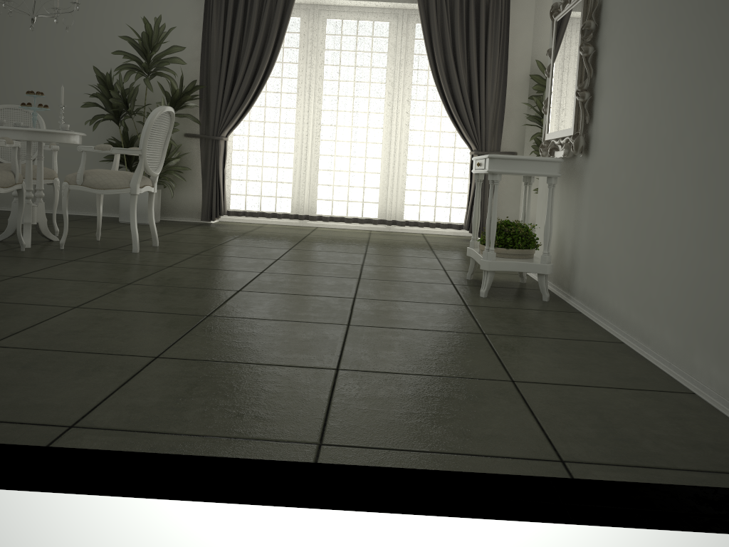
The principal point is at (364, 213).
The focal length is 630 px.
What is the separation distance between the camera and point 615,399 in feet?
6.49

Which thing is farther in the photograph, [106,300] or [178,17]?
[178,17]

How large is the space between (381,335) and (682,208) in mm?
1245

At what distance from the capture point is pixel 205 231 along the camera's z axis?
612cm

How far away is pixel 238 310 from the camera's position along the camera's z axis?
287cm

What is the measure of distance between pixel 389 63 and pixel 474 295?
3851 millimetres

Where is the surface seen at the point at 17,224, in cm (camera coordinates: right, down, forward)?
(-231, 7, 418)

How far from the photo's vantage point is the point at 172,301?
2983 millimetres

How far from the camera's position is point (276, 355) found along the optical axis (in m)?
2.23

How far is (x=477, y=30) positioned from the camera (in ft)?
21.7

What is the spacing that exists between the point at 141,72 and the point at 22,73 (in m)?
1.73

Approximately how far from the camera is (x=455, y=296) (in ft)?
11.5

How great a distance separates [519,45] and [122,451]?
6117 mm

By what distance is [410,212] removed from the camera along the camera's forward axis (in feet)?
22.5

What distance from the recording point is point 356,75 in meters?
6.76

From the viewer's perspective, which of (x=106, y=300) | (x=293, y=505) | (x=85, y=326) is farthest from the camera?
(x=106, y=300)

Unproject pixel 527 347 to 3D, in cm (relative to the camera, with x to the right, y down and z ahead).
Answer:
(65, 54, 252)

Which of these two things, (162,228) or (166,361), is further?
(162,228)

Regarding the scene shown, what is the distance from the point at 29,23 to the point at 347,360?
6492 millimetres

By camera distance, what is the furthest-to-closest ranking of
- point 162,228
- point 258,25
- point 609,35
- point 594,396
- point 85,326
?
point 258,25 > point 162,228 > point 609,35 > point 85,326 > point 594,396

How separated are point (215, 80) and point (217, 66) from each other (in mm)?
143

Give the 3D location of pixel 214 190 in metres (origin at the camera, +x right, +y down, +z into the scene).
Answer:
(-1.58, -0.25, 6.62)

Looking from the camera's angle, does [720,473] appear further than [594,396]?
No
